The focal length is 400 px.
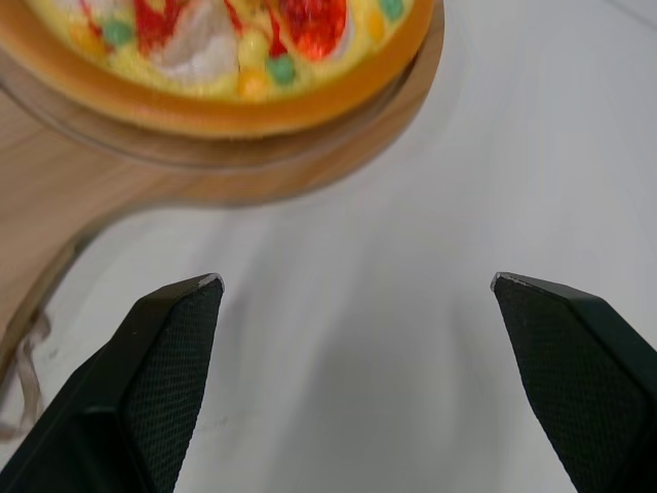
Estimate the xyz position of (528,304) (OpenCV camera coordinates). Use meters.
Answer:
(0.044, 0.013, 0.088)

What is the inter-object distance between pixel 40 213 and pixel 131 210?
0.086ft

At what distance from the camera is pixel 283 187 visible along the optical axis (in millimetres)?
144

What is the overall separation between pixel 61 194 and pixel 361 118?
0.108 meters

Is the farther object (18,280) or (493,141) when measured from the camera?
(493,141)

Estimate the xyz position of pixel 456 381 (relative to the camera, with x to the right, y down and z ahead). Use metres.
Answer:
(0.046, 0.049, 0.146)

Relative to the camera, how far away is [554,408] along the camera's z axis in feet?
0.254

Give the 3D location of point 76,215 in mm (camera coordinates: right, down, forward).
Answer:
(-81, -10, 127)

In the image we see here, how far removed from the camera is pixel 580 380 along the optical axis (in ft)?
0.228

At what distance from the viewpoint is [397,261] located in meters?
0.159

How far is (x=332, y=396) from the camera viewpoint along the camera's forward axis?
137 millimetres

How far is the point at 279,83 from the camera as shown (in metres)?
0.131

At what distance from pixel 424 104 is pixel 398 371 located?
4.57 inches

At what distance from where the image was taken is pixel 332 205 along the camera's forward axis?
15.9 centimetres

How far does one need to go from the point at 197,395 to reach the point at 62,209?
0.083 metres

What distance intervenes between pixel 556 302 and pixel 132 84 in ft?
0.414

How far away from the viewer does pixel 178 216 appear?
0.144 meters

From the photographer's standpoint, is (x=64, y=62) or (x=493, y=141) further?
(x=493, y=141)

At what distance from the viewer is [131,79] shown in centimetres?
12.0

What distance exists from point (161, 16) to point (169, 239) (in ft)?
0.233

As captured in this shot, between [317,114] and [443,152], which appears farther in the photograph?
[443,152]
